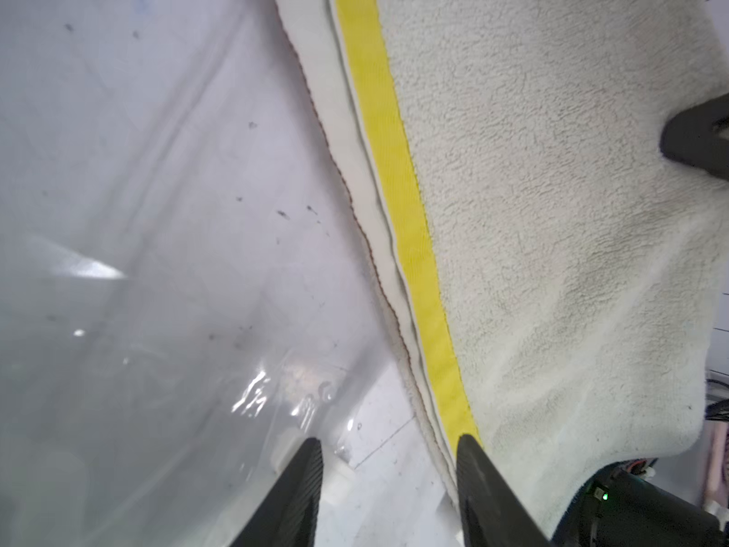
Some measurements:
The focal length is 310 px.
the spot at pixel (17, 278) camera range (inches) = 2.5
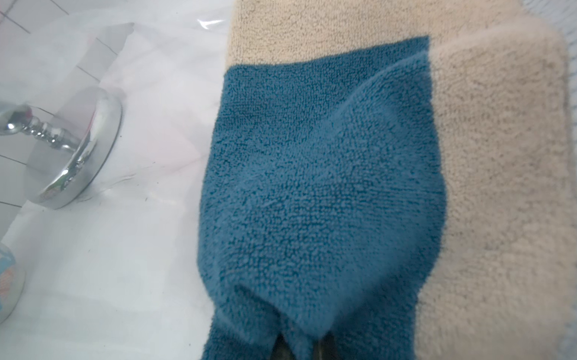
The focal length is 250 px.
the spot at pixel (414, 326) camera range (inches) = 3.4
